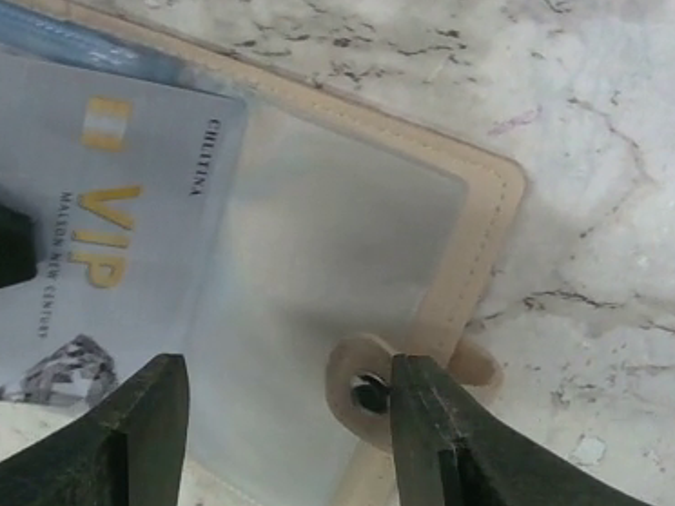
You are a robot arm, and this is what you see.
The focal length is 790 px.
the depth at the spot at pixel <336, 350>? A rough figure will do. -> It's roughly 181 mm from the lens.
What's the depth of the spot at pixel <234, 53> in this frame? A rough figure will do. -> 164 mm.
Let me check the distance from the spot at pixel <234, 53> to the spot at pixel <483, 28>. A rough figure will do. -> Straight line: 51 mm.
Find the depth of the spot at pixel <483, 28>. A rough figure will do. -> Looks like 152 mm.
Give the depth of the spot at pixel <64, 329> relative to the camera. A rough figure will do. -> The camera is 182 mm from the spot at pixel <64, 329>.
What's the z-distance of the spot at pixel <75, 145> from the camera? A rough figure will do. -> The spot at pixel <75, 145> sits about 166 mm away.
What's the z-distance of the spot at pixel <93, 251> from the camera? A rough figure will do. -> The camera is 175 mm from the spot at pixel <93, 251>.
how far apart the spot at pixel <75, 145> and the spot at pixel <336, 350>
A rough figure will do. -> They're about 73 mm apart.
